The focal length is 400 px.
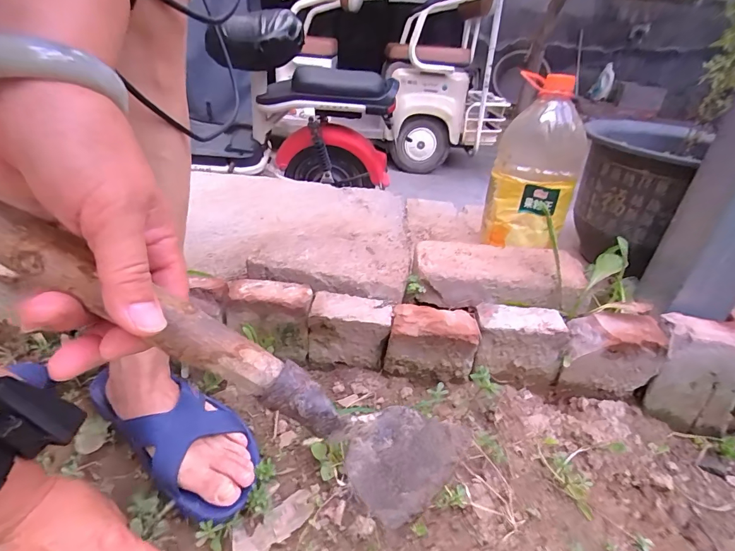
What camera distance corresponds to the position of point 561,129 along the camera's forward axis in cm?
57.7

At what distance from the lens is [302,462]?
1.551ft

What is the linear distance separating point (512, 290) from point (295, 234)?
345mm

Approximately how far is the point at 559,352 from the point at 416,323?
0.19 m

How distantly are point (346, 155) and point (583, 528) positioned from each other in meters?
1.34

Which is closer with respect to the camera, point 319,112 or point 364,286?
point 364,286

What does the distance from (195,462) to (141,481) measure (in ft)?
0.34

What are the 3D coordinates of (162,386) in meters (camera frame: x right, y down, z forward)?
(-0.237, 0.128, 0.456)

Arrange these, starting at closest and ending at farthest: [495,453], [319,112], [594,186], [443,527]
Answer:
1. [443,527]
2. [495,453]
3. [594,186]
4. [319,112]

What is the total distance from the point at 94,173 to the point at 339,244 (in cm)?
47.7

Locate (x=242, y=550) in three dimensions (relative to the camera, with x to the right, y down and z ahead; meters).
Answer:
(-0.122, 0.269, 0.386)

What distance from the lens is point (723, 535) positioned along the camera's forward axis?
41.2 centimetres

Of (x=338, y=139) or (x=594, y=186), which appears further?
(x=338, y=139)

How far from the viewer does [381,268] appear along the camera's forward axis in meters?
0.59

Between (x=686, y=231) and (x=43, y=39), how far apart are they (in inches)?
28.51

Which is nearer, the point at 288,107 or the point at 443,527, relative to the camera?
the point at 443,527

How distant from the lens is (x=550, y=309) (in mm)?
525

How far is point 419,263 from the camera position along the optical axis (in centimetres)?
58.1

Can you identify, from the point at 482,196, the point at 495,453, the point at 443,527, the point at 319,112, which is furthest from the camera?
the point at 482,196

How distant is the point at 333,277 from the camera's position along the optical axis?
55.8 cm

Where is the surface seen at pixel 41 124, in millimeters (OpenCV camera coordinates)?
(-128, -59, 155)

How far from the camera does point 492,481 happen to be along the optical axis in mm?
432

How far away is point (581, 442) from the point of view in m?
0.48
